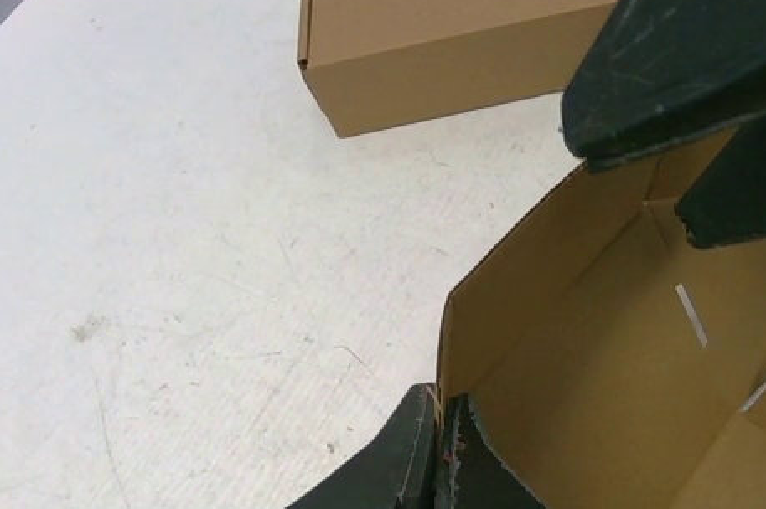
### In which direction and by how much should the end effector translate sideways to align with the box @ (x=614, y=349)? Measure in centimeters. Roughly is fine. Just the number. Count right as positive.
+5

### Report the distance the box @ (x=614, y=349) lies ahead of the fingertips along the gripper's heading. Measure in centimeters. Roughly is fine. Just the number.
4

